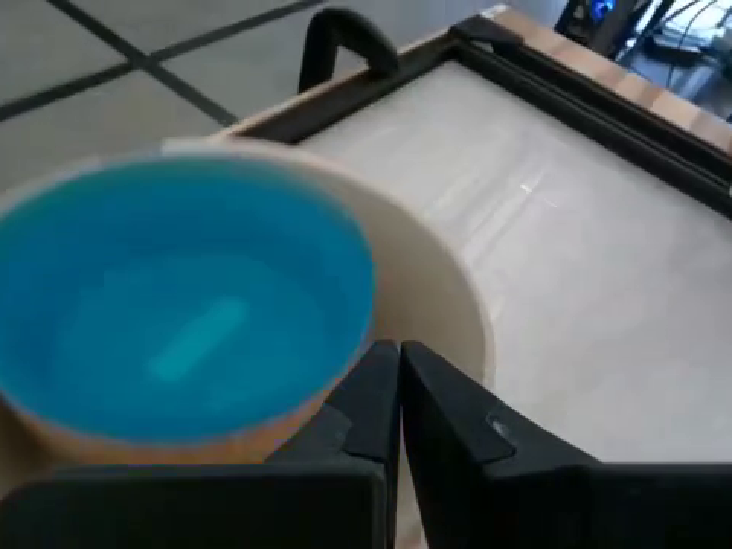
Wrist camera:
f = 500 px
[request] distance from camera to the turquoise-blue bowl at 173,311?
[reply] Approximately 17.6 centimeters
[request] Point 60,244 is how far from the camera?
[reply] Approximately 15.9 centimeters
[request] Is point 404,382 nearer the camera than point 539,407 is?
[reply] Yes
[request] Is the distance from the camera to point 234,110 smaller than the distance from the camera to point 284,127?
[reply] No
[request] What's the straight distance from the turquoise-blue bowl at 173,311 over to point 60,244?
[reply] Approximately 4.2 centimeters
